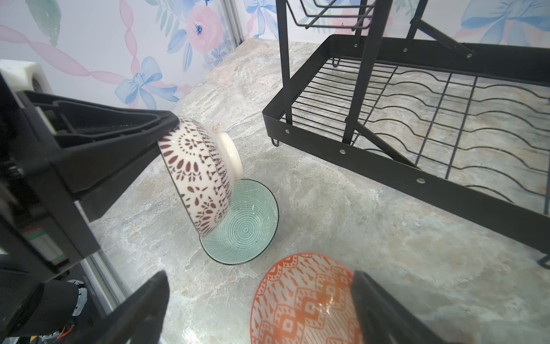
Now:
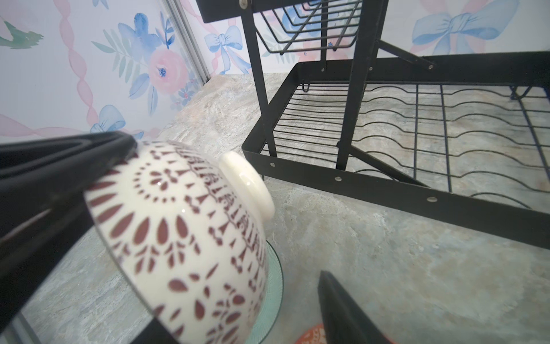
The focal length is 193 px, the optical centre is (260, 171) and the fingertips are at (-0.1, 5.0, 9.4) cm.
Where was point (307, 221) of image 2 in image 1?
[309, 186]
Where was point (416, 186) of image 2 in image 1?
[409, 167]
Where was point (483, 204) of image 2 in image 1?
[468, 192]
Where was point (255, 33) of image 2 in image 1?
[285, 4]
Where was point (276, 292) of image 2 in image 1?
[271, 232]
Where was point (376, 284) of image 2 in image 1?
[356, 243]
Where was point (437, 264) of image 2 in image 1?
[414, 237]
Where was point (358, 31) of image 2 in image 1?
[373, 15]
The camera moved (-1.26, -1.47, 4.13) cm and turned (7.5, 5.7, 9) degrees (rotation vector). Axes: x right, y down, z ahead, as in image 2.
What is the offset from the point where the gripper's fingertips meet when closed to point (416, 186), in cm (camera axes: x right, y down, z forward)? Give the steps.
Same point in image 1: (409, 167)
Lens distortion: small
Without the rotation = (409, 167) rotated by (-7.5, -5.7, -9) degrees = (380, 171)
Shift in x = 380 - 416 = -36 px
Pixels from centre = 380 - 260 = 120 px
Depth = (focal length × move right - pixels from centre × move ahead) / shift = (193 × (-1.26) - 120 × 4.13) / (-36) = (-243.18 - 495.6) / (-36) = -738.78 / (-36) = 20.5 cm
Right of the camera ≈ 16.8 cm
Down from the camera ≈ 1.5 cm
From the fingertips = (right, down, depth) - fingertips = (16.8, 1.5, 20.5) - (-0.1, 5.0, 9.4) = (16.9, -3.5, 11.1) cm
Would the fingertips close on that exact spot? no
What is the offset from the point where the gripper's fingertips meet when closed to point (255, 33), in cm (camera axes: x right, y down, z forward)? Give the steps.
Same point in image 1: (285, 4)
Lens distortion: small, but non-square pixels can throw off triangulation
Estimated depth ≈ 17.0 cm
Right of the camera ≈ -0.4 cm
Down from the camera ≈ -11.5 cm
From the fingertips = (right, down, depth) - fingertips = (-0.4, -11.5, 17.0) - (-0.1, 5.0, 9.4) = (-0.3, -16.5, 7.6) cm
Would the fingertips close on that exact spot? no
